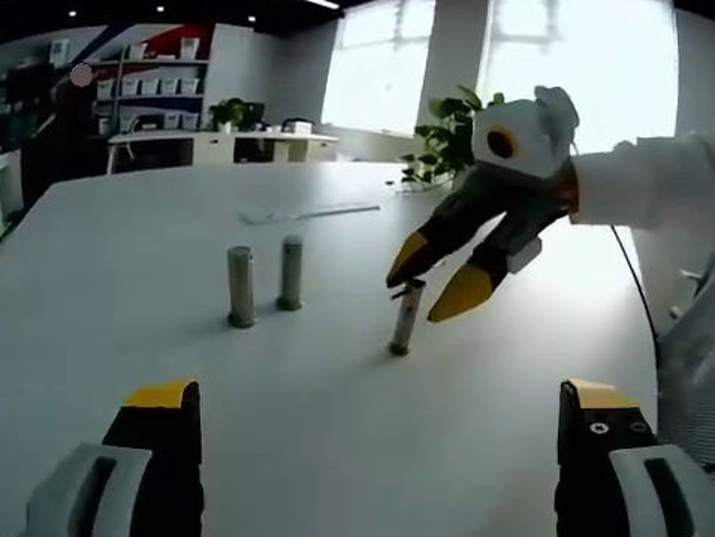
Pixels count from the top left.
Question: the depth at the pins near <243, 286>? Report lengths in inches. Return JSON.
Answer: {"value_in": 9.3}

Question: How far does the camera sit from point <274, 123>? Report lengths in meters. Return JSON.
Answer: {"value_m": 4.898}

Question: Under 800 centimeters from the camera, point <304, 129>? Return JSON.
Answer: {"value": true}

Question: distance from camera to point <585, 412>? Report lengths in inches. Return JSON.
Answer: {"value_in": 2.9}

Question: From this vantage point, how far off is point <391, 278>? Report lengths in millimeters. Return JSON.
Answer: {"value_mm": 245}

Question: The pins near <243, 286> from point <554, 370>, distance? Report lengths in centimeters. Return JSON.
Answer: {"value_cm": 28.0}

